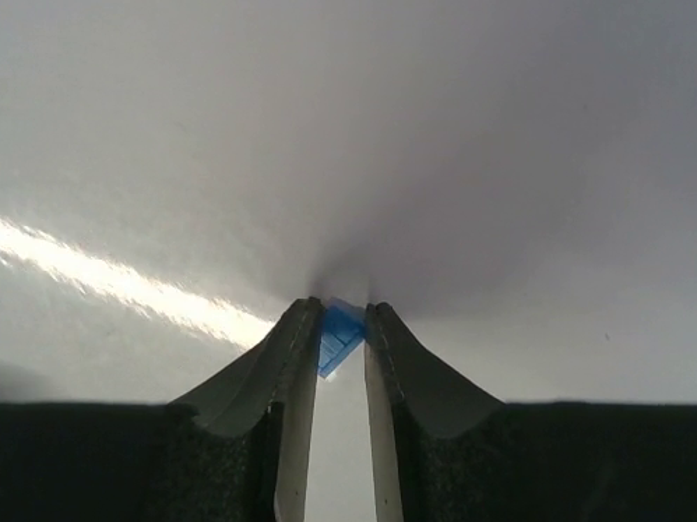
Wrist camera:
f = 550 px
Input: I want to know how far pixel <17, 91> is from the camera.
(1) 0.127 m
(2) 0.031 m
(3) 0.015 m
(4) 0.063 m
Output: 1
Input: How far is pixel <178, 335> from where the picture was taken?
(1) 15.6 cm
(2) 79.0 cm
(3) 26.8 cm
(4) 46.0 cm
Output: 1
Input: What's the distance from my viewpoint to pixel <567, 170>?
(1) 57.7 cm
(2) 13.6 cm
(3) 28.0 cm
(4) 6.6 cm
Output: 2
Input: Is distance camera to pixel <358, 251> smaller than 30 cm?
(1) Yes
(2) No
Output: 1
